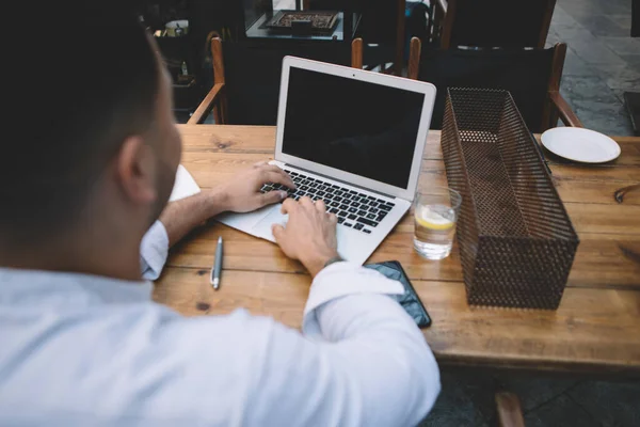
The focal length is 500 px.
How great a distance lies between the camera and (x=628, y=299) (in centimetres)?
89

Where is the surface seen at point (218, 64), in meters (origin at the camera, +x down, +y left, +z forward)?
(-0.59, 0.41, 2.01)

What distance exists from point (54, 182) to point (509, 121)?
1103 mm

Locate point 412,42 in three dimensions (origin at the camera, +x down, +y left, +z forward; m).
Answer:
(-0.60, -0.32, 1.76)

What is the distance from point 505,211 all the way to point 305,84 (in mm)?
556

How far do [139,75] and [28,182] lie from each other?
16cm

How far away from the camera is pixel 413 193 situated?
45.1 inches

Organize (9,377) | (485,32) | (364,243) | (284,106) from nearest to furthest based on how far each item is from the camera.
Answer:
1. (9,377)
2. (364,243)
3. (284,106)
4. (485,32)

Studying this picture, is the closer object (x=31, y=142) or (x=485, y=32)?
(x=31, y=142)

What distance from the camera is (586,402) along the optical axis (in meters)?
1.66

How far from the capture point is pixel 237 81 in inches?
81.4

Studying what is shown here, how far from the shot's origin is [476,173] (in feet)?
4.15

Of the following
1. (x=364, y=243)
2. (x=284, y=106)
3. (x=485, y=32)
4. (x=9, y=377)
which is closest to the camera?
(x=9, y=377)

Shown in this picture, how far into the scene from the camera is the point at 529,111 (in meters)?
1.93

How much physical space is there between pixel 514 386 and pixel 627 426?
341mm

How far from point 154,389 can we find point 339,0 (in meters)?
3.22

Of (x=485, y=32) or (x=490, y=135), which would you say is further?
(x=485, y=32)

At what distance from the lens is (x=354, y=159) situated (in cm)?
120

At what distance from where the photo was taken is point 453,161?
1184mm

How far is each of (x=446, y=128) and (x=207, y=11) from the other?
2386mm

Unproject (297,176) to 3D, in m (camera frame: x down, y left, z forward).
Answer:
(-0.09, 0.06, 1.27)

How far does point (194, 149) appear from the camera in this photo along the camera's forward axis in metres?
1.43

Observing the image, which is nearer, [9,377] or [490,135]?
[9,377]
